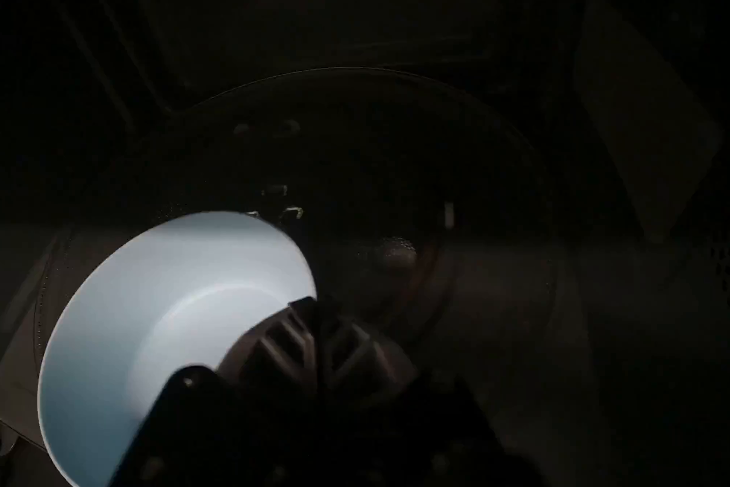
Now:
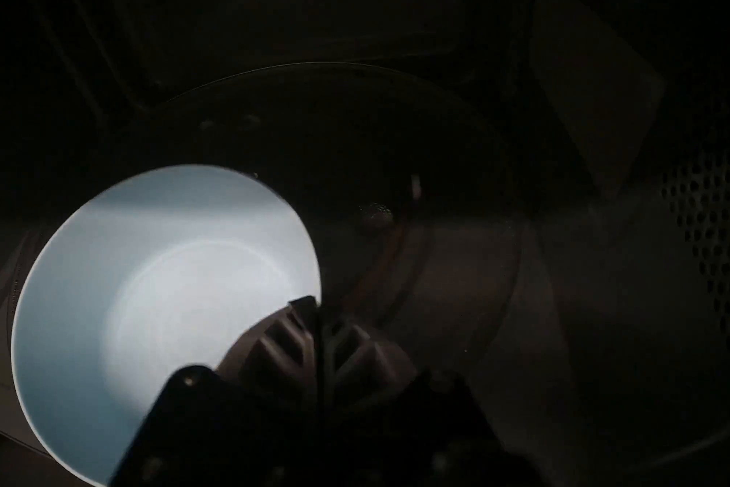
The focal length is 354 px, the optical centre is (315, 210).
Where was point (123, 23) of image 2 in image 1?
[151, 25]
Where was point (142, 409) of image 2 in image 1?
hidden
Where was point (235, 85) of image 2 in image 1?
[263, 90]
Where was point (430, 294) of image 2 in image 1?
[460, 325]
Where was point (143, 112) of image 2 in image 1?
[170, 115]
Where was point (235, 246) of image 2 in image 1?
[260, 270]
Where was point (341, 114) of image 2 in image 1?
[371, 124]
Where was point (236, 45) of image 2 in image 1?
[264, 49]
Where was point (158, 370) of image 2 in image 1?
hidden
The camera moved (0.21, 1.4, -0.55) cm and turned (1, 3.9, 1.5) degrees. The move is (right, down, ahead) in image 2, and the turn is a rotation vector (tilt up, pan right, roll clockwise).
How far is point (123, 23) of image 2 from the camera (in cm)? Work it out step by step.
In image 1: (151, 25)
Lens distortion: too large to triangulate
Depth ≈ 31.6 cm
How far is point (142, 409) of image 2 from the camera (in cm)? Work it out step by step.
In image 1: hidden, so can't triangulate
Depth ≈ 13.8 cm
